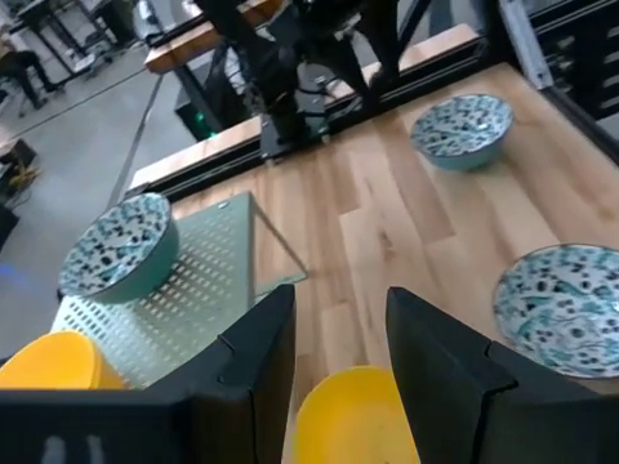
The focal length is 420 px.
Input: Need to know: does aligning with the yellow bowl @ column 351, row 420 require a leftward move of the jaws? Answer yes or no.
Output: No.
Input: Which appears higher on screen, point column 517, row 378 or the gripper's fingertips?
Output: The gripper's fingertips.
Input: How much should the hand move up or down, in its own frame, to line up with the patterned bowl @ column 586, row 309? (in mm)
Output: Down: 135 mm.
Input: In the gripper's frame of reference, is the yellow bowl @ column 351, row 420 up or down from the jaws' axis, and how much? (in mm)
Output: Down: 249 mm.
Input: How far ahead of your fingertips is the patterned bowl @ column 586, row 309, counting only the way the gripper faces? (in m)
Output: 0.233 m.
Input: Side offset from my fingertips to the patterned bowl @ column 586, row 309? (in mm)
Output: Right: 239 mm.
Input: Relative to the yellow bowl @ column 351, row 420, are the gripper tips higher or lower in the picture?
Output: Higher.
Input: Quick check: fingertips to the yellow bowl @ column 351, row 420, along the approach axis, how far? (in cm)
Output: 22.0 cm.
